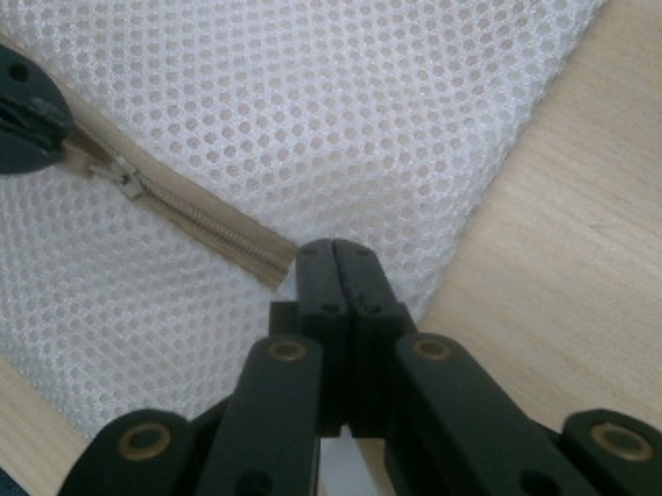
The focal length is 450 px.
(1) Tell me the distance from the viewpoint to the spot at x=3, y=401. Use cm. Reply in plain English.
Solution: The depth is 12.3 centimeters.
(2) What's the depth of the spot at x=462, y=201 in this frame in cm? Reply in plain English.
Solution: That's 10.7 centimeters.
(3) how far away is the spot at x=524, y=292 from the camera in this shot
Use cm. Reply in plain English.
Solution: The camera is 11.0 centimeters from the spot at x=524, y=292.
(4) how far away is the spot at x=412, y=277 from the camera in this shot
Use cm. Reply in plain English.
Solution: 10.6 centimeters, roughly.
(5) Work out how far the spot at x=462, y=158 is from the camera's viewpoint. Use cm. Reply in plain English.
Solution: Estimated at 10.9 centimeters.
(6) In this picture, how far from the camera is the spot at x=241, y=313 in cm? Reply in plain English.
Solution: About 11.0 centimeters.
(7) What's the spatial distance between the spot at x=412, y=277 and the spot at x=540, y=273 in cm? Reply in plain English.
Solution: I'd say 3.1 centimeters.
